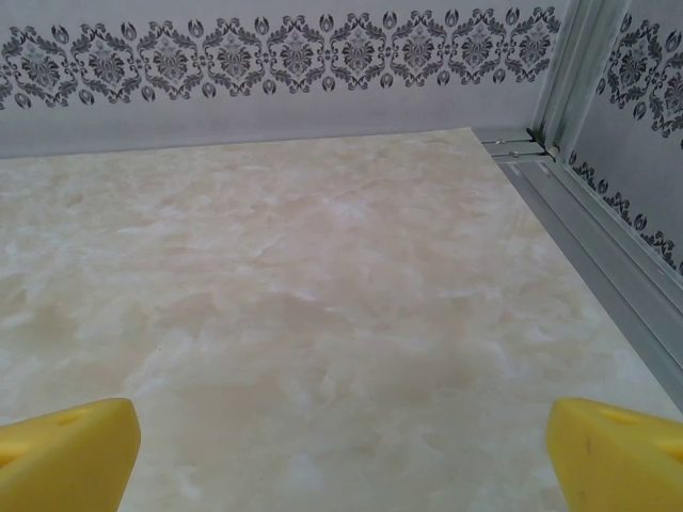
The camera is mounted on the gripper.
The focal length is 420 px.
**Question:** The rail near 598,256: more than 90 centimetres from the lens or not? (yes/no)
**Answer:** No.

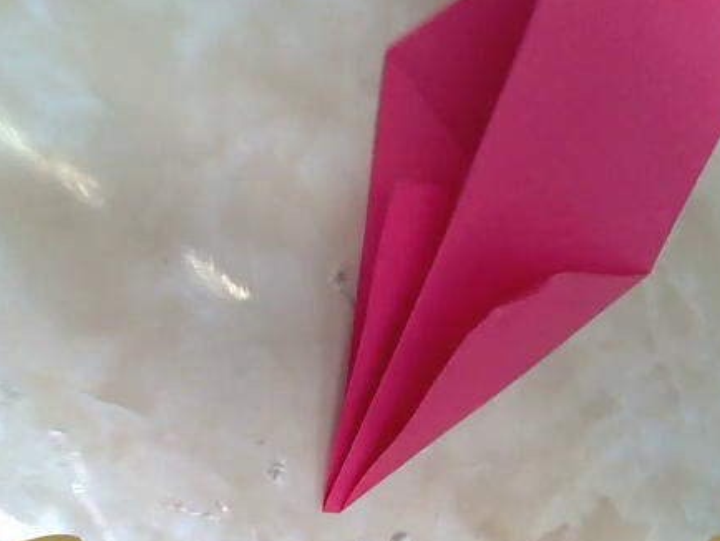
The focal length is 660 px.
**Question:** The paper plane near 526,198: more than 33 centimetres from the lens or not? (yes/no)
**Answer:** No.

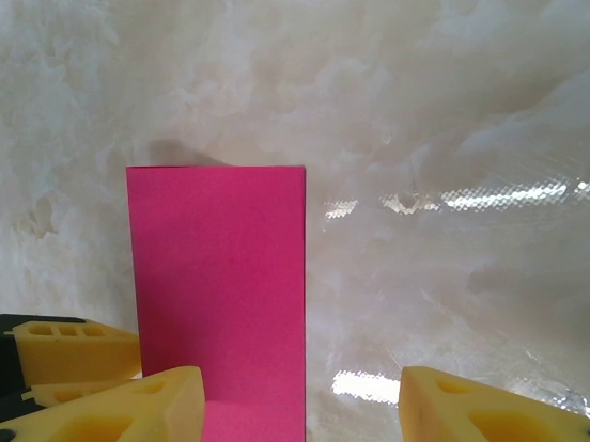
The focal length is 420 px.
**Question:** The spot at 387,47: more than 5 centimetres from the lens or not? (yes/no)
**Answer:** Yes.

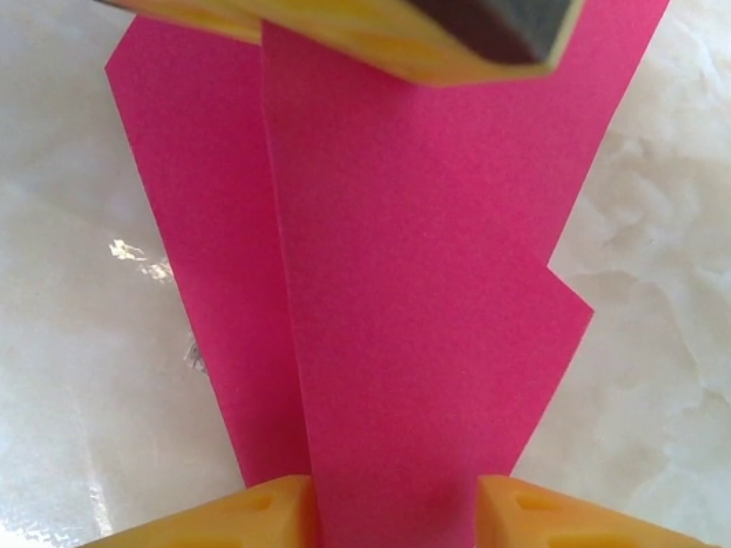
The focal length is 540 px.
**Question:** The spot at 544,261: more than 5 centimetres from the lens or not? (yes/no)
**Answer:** Yes.

